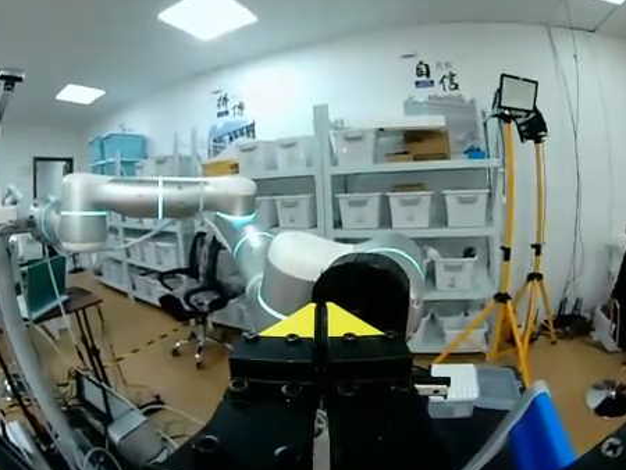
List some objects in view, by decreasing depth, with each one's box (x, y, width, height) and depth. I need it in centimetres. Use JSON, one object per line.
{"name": "blue plastic bin", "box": [88, 136, 16, 28], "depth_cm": 291.7}
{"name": "blue plastic bin", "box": [103, 132, 44, 28], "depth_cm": 283.4}
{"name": "white storage bin", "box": [154, 242, 25, 28], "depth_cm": 254.4}
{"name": "cardboard box", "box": [203, 159, 36, 18], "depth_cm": 229.5}
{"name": "white storage bin", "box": [236, 140, 41, 35], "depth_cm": 213.8}
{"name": "white storage bin", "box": [255, 197, 22, 31], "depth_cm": 211.5}
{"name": "white storage bin", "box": [275, 136, 39, 35], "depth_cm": 205.8}
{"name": "white storage bin", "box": [274, 195, 42, 33], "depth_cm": 203.1}
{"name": "cardboard box", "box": [403, 128, 48, 33], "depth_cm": 192.5}
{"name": "white storage bin", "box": [332, 129, 45, 38], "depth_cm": 187.8}
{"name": "white storage bin", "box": [337, 192, 46, 36], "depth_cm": 186.8}
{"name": "white storage bin", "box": [388, 191, 45, 37], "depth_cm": 176.5}
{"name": "black office chair", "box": [159, 232, 72, 136], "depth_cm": 171.7}
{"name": "white storage bin", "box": [434, 256, 43, 35], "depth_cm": 168.4}
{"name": "white storage bin", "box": [442, 189, 48, 38], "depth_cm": 163.3}
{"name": "yellow tripod", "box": [513, 138, 43, 207], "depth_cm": 149.6}

